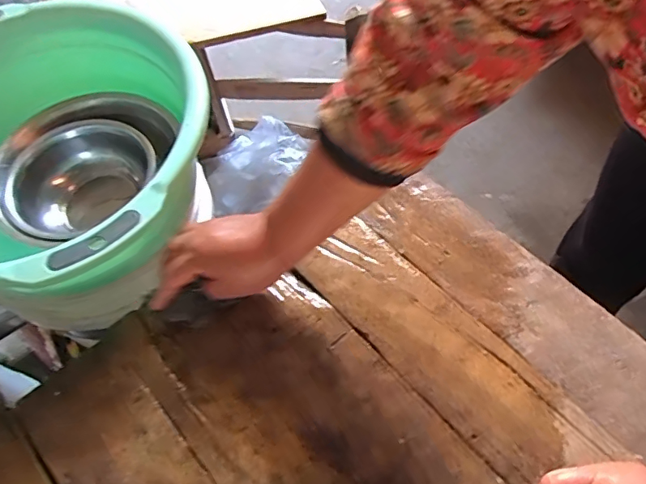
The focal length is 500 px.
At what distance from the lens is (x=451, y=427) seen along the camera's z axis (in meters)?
0.43

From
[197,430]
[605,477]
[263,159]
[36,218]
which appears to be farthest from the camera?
[263,159]

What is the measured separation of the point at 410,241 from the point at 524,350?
6.25 inches

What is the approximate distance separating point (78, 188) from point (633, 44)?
608mm

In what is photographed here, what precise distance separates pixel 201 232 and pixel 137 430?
185mm

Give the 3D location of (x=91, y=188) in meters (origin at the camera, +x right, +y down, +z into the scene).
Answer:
(-0.292, -0.068, 0.647)

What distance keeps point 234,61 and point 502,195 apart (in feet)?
2.84

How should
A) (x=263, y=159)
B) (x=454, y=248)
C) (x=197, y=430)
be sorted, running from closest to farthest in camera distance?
(x=197, y=430) < (x=454, y=248) < (x=263, y=159)

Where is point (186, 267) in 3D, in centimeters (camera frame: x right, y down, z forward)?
(-12.3, 2.3, 45.7)

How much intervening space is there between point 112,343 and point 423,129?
361 millimetres

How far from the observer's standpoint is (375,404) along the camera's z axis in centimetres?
44.5

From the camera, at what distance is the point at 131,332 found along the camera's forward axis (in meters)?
0.50

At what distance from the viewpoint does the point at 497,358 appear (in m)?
0.46

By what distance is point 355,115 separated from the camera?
0.36m

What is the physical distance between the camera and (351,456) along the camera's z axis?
425 millimetres

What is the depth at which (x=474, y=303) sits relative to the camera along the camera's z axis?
0.49 metres

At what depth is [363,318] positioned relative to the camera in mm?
487

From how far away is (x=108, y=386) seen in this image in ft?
1.56

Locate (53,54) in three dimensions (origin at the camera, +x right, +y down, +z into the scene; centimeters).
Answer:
(-33.6, -23.4, 64.2)

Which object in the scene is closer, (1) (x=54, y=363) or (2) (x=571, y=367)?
(2) (x=571, y=367)

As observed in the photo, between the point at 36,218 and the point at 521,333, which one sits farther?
the point at 36,218

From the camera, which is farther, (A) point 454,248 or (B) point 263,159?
(B) point 263,159

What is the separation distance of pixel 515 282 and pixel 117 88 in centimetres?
55.2
